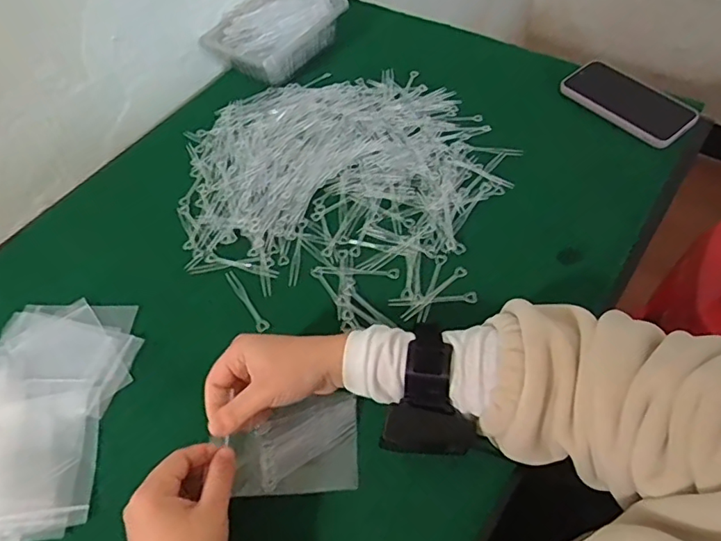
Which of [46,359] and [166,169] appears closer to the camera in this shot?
[46,359]

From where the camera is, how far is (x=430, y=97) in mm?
693

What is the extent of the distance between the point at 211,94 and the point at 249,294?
345 mm

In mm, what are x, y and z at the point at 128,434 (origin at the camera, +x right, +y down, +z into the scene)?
(-203, 145, 497)

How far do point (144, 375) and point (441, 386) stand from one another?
0.286 meters

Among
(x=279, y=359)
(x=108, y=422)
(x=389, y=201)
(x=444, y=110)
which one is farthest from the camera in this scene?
(x=444, y=110)

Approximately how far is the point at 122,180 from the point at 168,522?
45.1cm

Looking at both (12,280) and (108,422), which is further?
(12,280)

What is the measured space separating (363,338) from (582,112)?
0.418 m

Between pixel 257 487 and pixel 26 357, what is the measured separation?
278 millimetres

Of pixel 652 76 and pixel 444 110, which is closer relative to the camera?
pixel 444 110

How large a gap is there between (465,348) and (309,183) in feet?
0.985

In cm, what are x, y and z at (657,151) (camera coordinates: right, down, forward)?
(34.0, -13.7, 58.8)

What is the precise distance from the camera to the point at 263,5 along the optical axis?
764 millimetres

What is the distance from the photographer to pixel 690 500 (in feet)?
0.900

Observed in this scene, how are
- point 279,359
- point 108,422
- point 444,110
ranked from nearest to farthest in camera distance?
point 279,359, point 108,422, point 444,110

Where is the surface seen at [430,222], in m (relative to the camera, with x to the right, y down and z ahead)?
(0.077, -0.052, 0.577)

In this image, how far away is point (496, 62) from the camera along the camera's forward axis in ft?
2.187

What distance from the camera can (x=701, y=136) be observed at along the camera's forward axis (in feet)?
1.975

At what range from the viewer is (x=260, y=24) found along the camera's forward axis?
0.730 metres

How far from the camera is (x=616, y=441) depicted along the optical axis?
33.4 centimetres

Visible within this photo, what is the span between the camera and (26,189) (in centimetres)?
66.3

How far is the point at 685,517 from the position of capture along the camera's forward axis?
27.1 cm
